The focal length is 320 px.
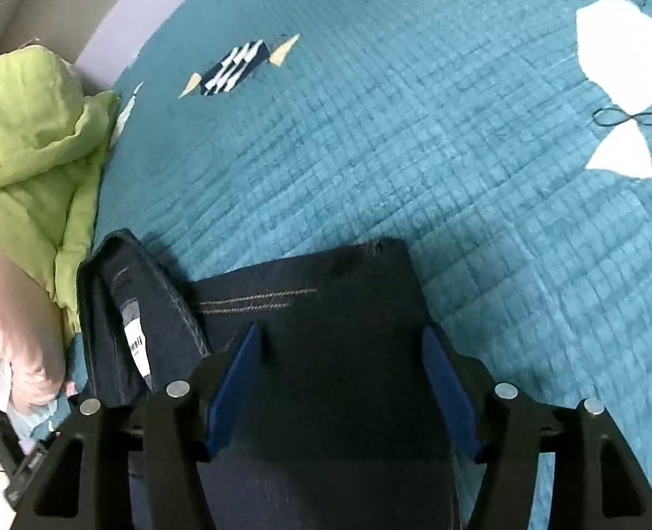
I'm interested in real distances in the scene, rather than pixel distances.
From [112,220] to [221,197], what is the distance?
0.254 m

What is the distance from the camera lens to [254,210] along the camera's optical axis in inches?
8.66

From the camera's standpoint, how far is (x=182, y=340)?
0.209 m

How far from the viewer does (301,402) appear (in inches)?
5.94

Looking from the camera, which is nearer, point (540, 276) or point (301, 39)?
point (540, 276)

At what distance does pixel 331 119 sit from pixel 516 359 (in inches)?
7.20

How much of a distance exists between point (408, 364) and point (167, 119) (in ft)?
1.282

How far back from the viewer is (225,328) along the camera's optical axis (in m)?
0.197

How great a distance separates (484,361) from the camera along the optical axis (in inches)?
5.08

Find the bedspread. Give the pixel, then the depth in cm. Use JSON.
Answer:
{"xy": [441, 117], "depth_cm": 16.0}

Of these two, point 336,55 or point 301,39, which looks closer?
point 336,55

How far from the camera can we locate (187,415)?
0.233 ft

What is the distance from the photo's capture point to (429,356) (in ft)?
0.361

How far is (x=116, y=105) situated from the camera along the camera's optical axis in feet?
1.641

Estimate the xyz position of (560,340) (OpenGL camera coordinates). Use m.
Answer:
(0.105, -0.036, -0.113)

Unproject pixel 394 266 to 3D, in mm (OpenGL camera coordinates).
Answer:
(32, -1, -149)

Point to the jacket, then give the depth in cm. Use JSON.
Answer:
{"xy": [317, 325], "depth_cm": 15.9}

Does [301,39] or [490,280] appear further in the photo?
[301,39]

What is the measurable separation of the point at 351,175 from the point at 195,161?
0.576 feet
